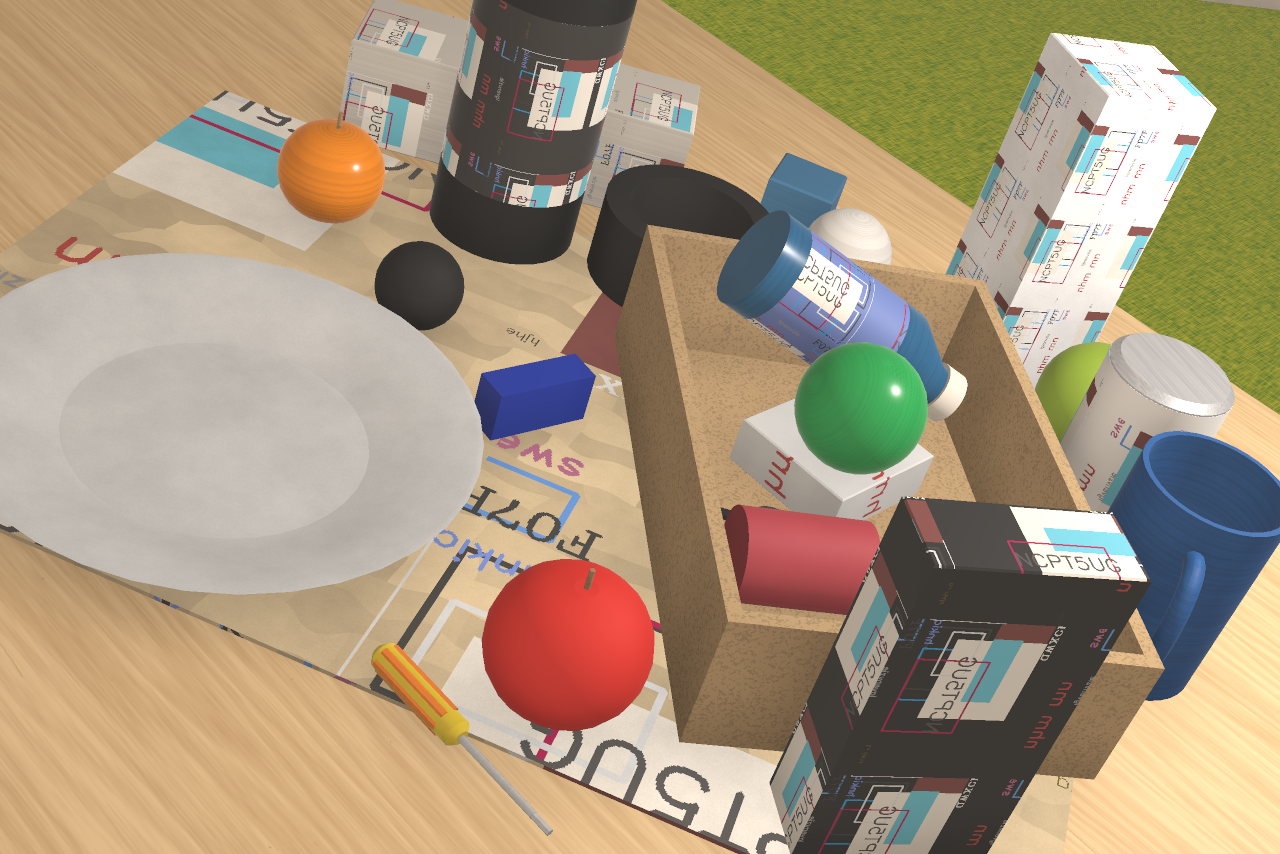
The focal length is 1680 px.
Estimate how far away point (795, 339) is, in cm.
87.3
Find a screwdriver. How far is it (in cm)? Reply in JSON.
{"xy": [438, 713], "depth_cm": 69.0}
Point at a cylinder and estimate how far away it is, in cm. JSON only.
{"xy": [799, 558], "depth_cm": 78.0}
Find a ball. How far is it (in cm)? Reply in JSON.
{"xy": [420, 284], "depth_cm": 88.2}
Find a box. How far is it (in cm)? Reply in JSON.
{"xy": [953, 676], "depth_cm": 63.8}
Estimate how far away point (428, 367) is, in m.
0.86
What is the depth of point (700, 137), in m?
1.18
